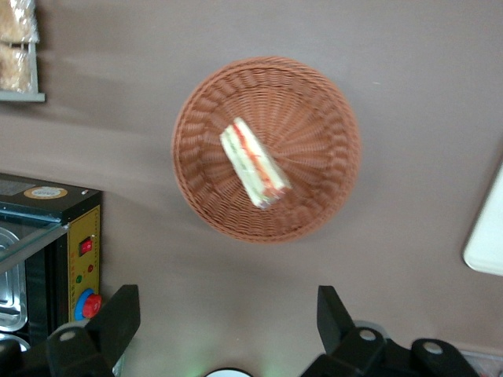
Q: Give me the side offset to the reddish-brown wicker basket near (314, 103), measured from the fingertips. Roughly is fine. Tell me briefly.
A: Roughly 4 inches right.
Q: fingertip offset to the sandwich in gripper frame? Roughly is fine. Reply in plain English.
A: 1 inch right, 2 inches up and 11 inches forward to reach the sandwich.
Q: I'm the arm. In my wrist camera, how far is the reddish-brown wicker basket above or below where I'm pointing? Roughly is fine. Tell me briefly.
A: Looks like 5 inches up.
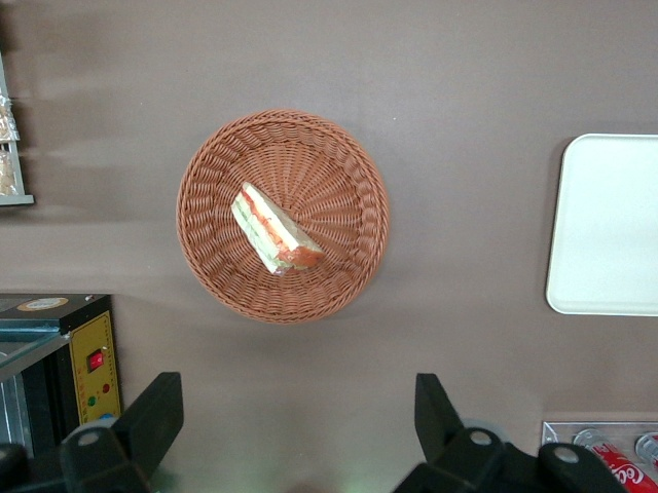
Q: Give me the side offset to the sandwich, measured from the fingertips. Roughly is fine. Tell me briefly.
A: Roughly 2 inches left.
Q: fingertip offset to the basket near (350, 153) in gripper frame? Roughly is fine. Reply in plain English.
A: 2 inches right, 5 inches up and 16 inches forward to reach the basket.
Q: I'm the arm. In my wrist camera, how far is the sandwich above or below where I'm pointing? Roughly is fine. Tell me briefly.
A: Looks like 1 inch up.
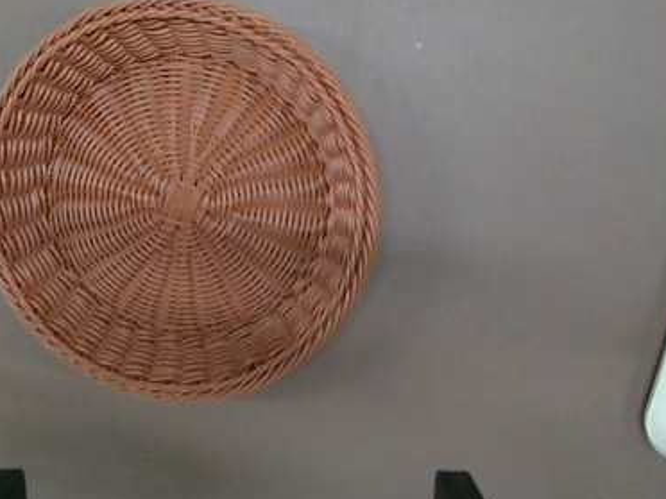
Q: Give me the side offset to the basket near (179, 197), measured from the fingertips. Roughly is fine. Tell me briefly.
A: Roughly 3 inches left.
